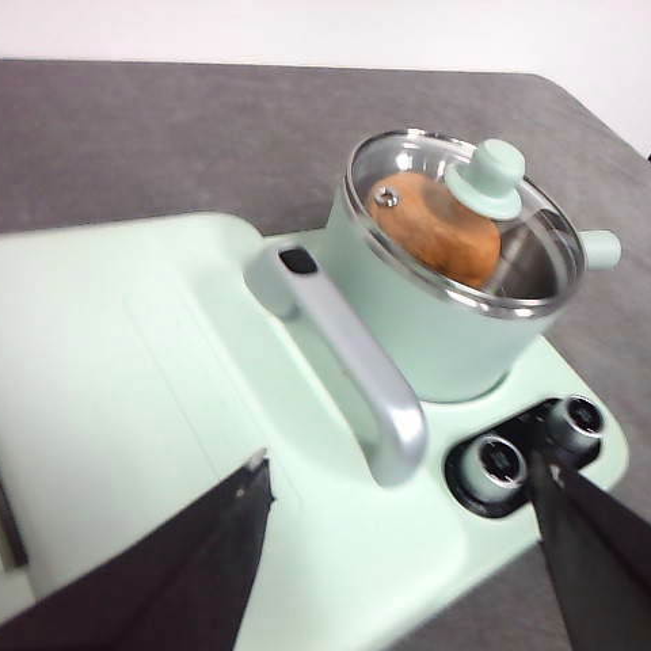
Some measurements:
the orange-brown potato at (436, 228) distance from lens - 0.367 m.
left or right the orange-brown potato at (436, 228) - Right.
